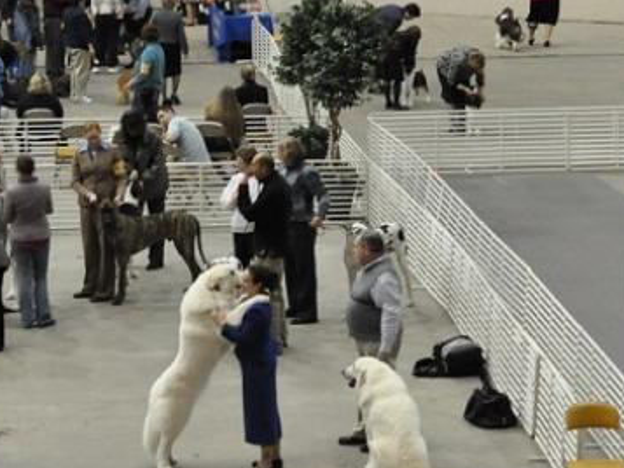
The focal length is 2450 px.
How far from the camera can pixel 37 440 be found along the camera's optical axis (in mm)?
16637

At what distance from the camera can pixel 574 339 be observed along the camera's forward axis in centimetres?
1645

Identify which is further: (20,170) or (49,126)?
(49,126)

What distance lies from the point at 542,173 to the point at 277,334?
8060 millimetres

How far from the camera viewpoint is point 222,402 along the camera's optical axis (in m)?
17.5

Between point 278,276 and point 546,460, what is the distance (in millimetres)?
2870

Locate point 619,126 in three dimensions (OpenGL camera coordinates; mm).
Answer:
(3279, 1146, -26329)

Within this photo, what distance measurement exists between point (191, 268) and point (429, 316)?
204cm

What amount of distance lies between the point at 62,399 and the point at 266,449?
7.97ft

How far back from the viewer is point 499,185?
25.3m

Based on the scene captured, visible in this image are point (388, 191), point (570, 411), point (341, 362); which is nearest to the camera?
point (570, 411)

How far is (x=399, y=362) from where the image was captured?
18.5m

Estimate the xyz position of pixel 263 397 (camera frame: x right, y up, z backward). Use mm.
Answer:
(-312, -1042, -15618)

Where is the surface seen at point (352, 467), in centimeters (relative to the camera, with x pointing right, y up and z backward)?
(26, -153, -1609)

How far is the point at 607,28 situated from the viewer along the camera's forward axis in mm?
37355

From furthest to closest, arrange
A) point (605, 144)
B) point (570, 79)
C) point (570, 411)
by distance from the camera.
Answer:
point (570, 79) → point (605, 144) → point (570, 411)

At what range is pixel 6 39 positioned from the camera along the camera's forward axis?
106 ft

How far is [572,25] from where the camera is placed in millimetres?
37713

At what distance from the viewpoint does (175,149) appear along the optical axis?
902 inches

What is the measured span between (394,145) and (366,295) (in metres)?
7.10

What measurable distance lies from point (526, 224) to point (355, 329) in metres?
7.19

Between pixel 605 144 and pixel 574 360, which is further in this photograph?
pixel 605 144

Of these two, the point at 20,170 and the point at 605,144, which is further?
the point at 605,144
